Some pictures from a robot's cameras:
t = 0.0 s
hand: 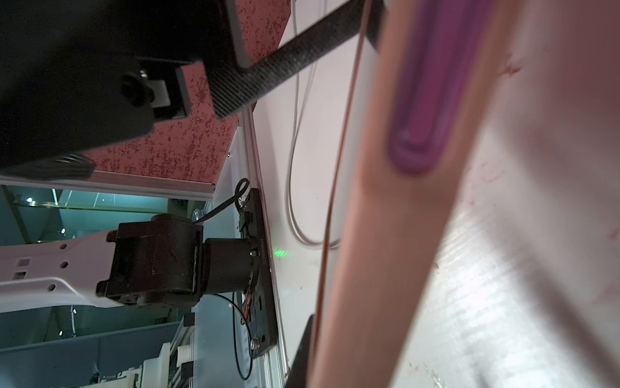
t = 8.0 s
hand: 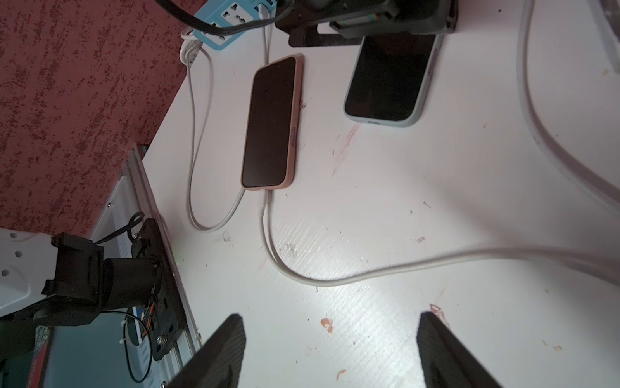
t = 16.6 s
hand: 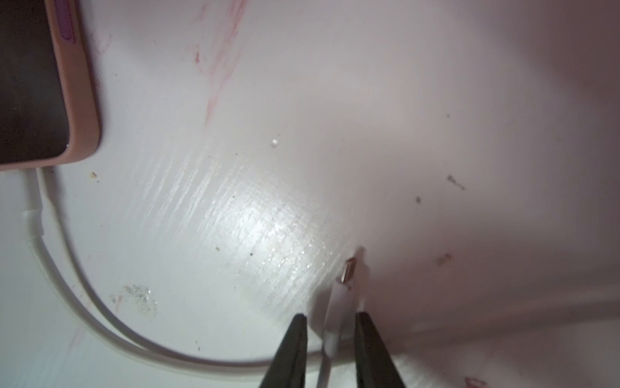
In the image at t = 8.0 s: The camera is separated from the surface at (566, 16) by 6 in.
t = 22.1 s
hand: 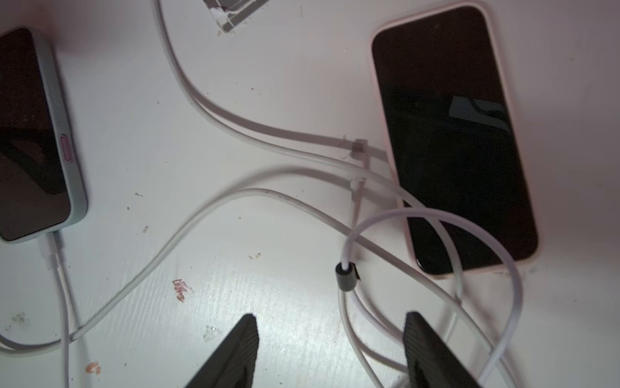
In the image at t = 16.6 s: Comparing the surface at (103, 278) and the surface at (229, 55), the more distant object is the surface at (103, 278).
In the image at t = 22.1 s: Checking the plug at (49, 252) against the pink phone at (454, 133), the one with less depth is the pink phone.
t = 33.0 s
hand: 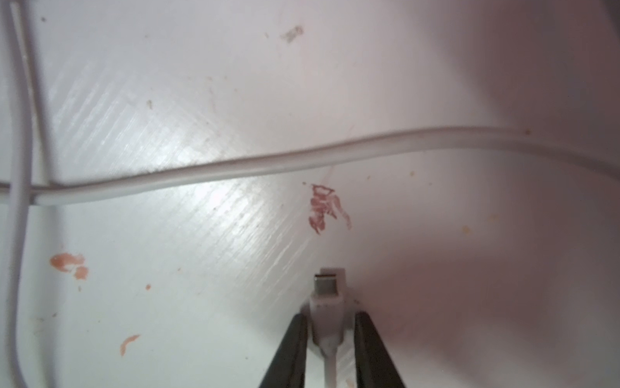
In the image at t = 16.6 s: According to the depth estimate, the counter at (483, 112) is 3 in from the camera.
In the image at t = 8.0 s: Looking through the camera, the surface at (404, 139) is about 8 in away.
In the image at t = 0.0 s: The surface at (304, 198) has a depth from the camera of 11 in.
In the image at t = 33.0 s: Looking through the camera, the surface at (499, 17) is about 3 in away.
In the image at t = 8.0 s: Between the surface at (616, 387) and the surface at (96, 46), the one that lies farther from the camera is the surface at (96, 46).
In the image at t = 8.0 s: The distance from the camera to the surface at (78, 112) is 20 in.
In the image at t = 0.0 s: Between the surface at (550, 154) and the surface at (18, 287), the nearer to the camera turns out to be the surface at (550, 154).
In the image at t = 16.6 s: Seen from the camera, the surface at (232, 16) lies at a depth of 4 in.
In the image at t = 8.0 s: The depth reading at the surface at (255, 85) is 13 in.
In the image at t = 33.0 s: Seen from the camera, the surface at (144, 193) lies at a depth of 4 in.
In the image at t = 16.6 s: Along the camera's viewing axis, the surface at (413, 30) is 3 in out.
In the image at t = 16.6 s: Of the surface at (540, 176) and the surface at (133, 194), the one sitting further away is the surface at (133, 194).
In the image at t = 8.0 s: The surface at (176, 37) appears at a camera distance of 20 in.
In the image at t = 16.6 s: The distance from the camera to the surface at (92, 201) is 5 in.
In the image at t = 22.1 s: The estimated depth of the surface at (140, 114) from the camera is 8 in.
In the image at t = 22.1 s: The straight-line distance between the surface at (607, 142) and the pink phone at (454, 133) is 4 in.
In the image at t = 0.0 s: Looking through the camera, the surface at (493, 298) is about 4 in away.
